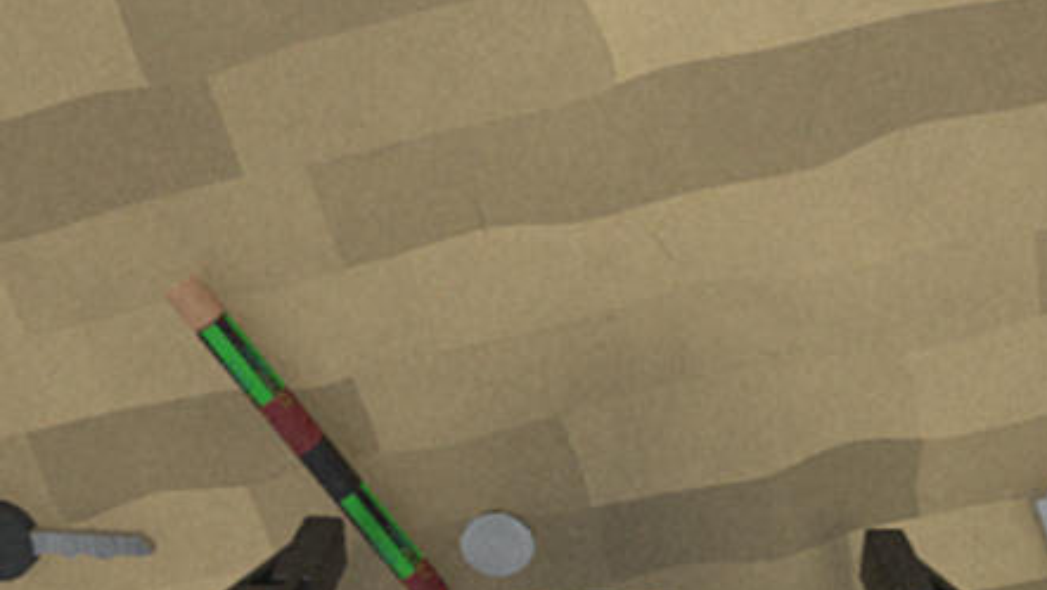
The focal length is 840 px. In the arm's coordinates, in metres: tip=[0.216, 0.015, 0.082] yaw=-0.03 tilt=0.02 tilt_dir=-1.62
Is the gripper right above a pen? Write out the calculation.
Pen: at (311, 444)
Where the gripper would land: (605, 447)
Error right in the picture ≈ -0.072 m
Error up in the picture ≈ 0.004 m
Picture right, in the arm's axes = (cos(yaw), sin(yaw)) = (cos(-0.03), sin(-0.03)) = (1.000, -0.030)
Picture up, in the arm's axes = (-sin(yaw), cos(yaw)) = (0.030, 1.000)
Move = error right · picture right + error up · picture up = -0.072 · (1.000, -0.030) + 0.004 · (0.030, 1.000) = (-0.072, 0.006) m
Goal = tip + move = (0.216, 0.015) + (-0.072, 0.006) = (0.144, 0.021) m
Distance to move = √((-0.072)² + 0.006²) = 0.072 m
Lined up (within 0.02 m)? 0.072 ≥ 0.02, so no
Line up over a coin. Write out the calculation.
Coin: at (498, 543)
Where the gripper would land: (605, 447)
Error right in the picture ≈ -0.028 m
Error up in the picture ≈ -0.029 m
Picture right, in the arm's axes = (cos(yaw), sin(yaw)) = (cos(-0.03), sin(-0.03)) = (1.000, -0.030)
Picture up, in the arm's axes = (-sin(yaw), cos(yaw)) = (0.030, 1.000)
Move = error right · picture right + error up · picture up = -0.028 · (1.000, -0.030) + (-0.029) · (0.030, 1.000) = (-0.029, -0.028) m
Goal = tip + move = (0.216, 0.015) + (-0.029, -0.028) = (0.187, -0.013) m
Distance to move = √((-0.029)² + (-0.028)²) = 0.040 m
Already lined up (within 0.02 m)? 0.040 ≥ 0.02, so no
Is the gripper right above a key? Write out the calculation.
Key: at (67, 543)
Where the gripper would land: (605, 447)
Error right in the picture ≈ -0.141 m
Error up in the picture ≈ -0.030 m
Picture right, in the arm's axes = (cos(yaw), sin(yaw)) = (cos(-0.03), sin(-0.03)) = (1.000, -0.030)
Picture up, in the arm's axes = (-sin(yaw), cos(yaw)) = (0.030, 1.000)
Move = error right · picture right + error up · picture up = -0.141 · (1.000, -0.030) + (-0.030) · (0.030, 1.000) = (-0.142, -0.026) m
Goal = tip + move = (0.216, 0.015) + (-0.142, -0.026) = (0.074, -0.011) m
Distance to move = √((-0.142)² + (-0.026)²) = 0.144 m
Lined up (within 0.02 m)? 0.144 ≥ 0.02, so no
